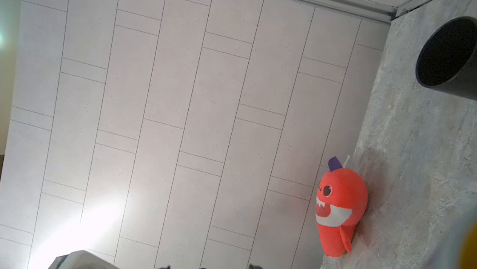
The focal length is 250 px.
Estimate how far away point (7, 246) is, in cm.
78.1
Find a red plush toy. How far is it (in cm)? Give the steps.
Position in the image: (343, 189)
Edges: (324, 251), (351, 170)
Size in pixels = √((351 − 324)² + (251 − 170)²) = 85 px
Actual size ≈ 18.6 cm
Distance = focal length × actual size / size in pixels = 250 × 18.6 / 85 = 54.7 cm
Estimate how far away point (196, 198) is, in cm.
73.4
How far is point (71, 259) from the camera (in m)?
0.135
